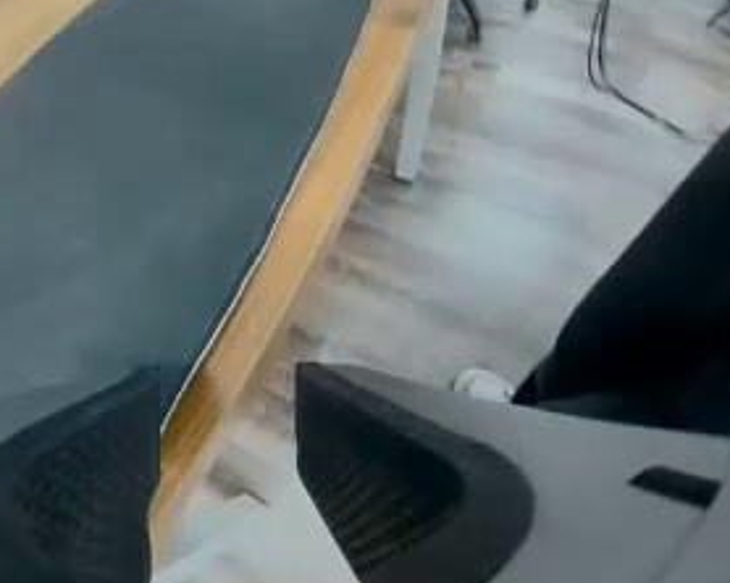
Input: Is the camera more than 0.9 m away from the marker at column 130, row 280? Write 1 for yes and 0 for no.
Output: No marker in this image.
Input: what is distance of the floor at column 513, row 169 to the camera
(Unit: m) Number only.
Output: 1.242
